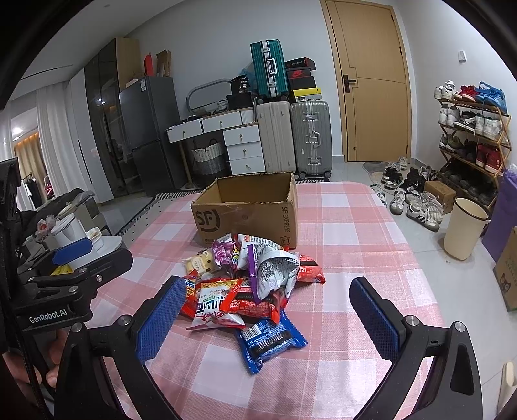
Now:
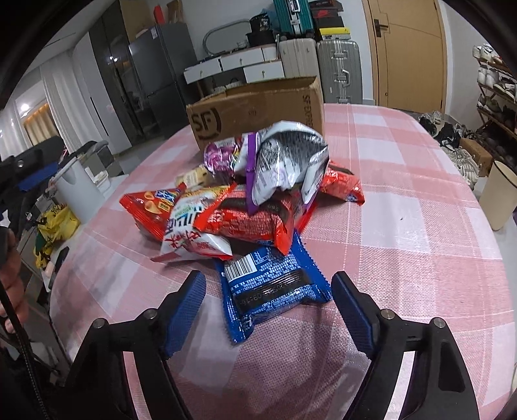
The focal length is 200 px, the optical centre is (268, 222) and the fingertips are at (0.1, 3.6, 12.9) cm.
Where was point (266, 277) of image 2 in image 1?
[268, 336]
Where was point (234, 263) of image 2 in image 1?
[248, 330]
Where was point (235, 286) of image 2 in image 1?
[250, 342]
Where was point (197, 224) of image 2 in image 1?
[222, 308]
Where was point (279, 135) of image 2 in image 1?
[271, 259]
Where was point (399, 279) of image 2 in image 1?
[348, 330]
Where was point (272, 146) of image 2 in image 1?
[267, 265]
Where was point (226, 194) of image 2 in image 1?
[236, 287]
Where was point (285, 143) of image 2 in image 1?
[274, 262]
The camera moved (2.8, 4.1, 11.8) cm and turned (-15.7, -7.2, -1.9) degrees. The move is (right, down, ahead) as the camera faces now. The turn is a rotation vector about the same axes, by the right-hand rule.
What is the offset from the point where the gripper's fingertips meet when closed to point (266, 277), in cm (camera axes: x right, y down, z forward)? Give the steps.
In image 1: (268, 336)
Lens distortion: too large to triangulate
Estimated depth ≈ 14.1 cm
Right of the camera = (x - centre x) * depth / focal length = (266 - 268) * 14.1 / 200 = -0.1 cm
Down from the camera = (y - centre y) * depth / focal length = (277 - 222) * 14.1 / 200 = 3.9 cm
From the fingertips = (right, down, depth) - fingertips = (-0.1, 3.9, 14.1) - (0.1, 3.6, 12.9) = (-0.2, 0.3, 1.2) cm
Is that point where the fingertips would close? maybe
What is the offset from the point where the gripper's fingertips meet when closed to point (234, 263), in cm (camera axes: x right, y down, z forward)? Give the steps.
In image 1: (248, 330)
Lens distortion: too large to triangulate
Estimated depth ≈ 15.3 cm
Right of the camera = (x - centre x) * depth / focal length = (234 - 268) * 15.3 / 200 = -2.6 cm
Down from the camera = (y - centre y) * depth / focal length = (263 - 222) * 15.3 / 200 = 3.1 cm
From the fingertips = (right, down, depth) - fingertips = (-2.6, 3.1, 15.3) - (0.1, 3.6, 12.9) = (-2.7, -0.5, 2.4) cm
Is that point where the fingertips would close? no
